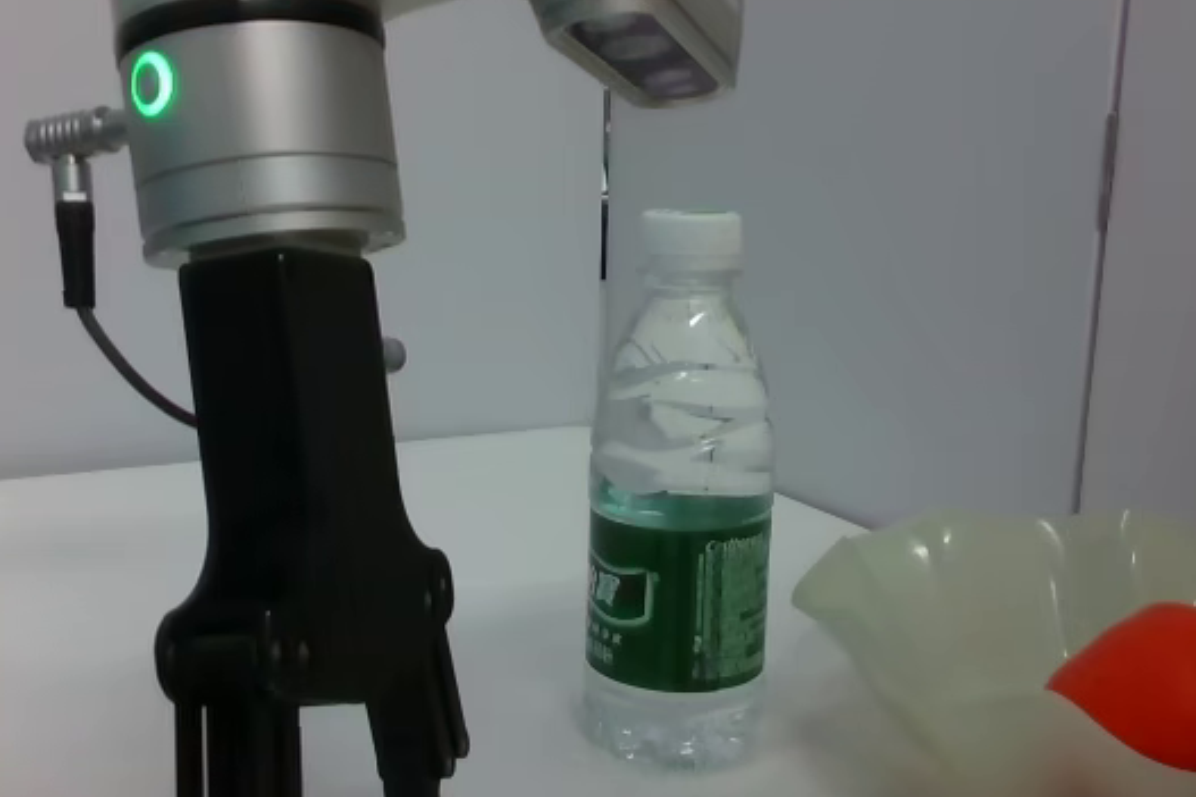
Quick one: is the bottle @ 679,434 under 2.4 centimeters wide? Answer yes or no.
No.
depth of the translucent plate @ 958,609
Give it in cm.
Roughly 51.2 centimeters.
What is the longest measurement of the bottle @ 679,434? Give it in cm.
Roughly 17.7 centimeters.
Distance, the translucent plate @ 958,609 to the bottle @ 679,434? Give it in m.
Roughly 0.161 meters.
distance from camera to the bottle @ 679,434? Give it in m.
Roughly 0.418 meters.
